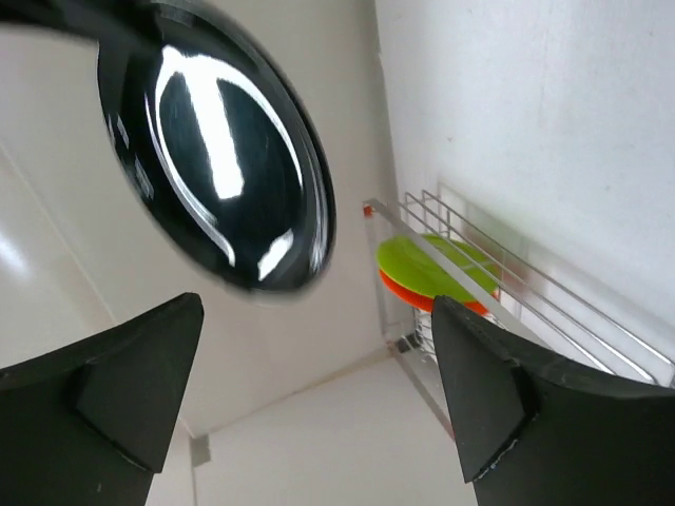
Is the surface at <392, 461> set back farther from the camera than the surface at <91, 127>?
[A] No [B] Yes
[B]
Which of the surface at <313, 328> and the surface at <562, 134> is the camera farther from?
[A] the surface at <313, 328> [B] the surface at <562, 134>
[A]
the surface at <469, 78> or the surface at <56, 341> nearer to camera
[A] the surface at <56, 341> [B] the surface at <469, 78>
[B]
Distance of the surface at <469, 78> relative to the surface at <204, 461>?
[A] 21.6 in [B] 14.6 in [C] 46.8 in [D] 31.7 in
[D]
In this picture, how far from the camera is the surface at <204, 461>?
[A] 45.9 in [B] 65.8 in [C] 31.9 in [D] 94.5 in
[C]
What is the Euclidean distance between the surface at <91, 127> and the surface at <313, 328>?
[A] 7.7 in [B] 12.6 in [C] 20.7 in
[C]
